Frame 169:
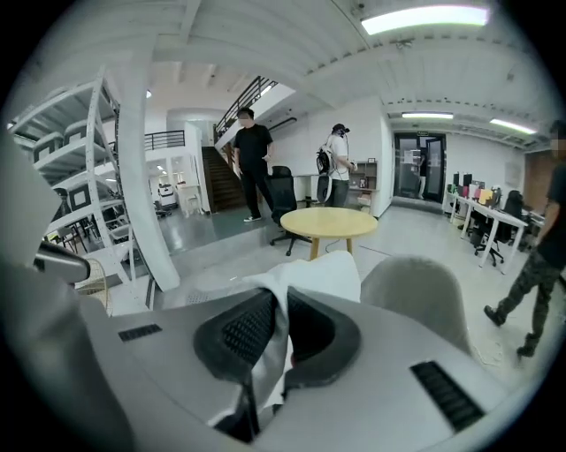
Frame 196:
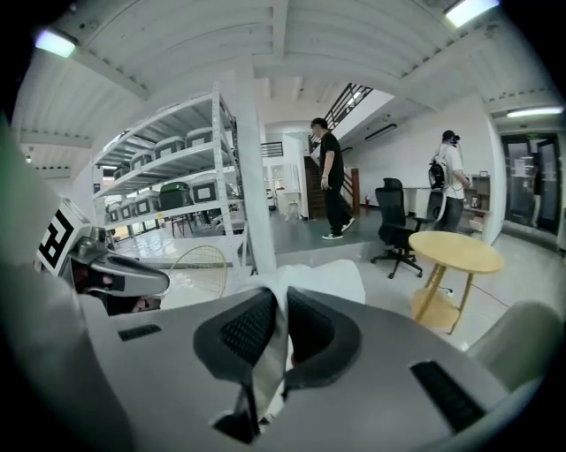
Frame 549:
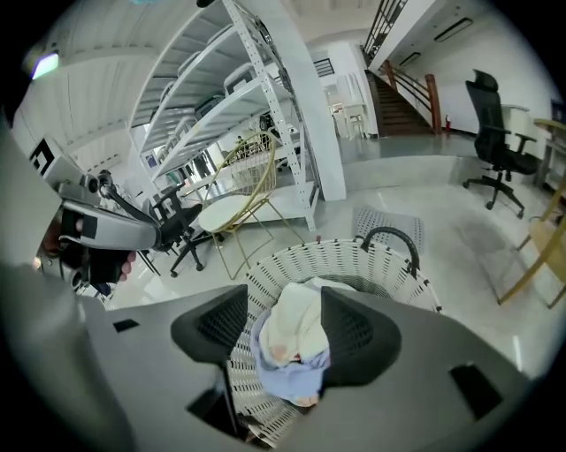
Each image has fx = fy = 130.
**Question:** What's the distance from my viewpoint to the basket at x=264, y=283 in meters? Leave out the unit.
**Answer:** 0.35

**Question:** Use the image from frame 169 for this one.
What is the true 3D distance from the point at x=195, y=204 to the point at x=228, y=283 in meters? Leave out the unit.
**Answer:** 2.91

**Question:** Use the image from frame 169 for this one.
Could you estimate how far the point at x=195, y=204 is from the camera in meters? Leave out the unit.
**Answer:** 3.19

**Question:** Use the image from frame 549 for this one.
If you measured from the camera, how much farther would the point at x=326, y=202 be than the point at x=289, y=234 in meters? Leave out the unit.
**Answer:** 0.20

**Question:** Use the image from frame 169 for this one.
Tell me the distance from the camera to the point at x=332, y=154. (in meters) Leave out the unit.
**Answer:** 1.73

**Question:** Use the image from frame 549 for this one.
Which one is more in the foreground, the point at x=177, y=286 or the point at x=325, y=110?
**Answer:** point at x=325, y=110

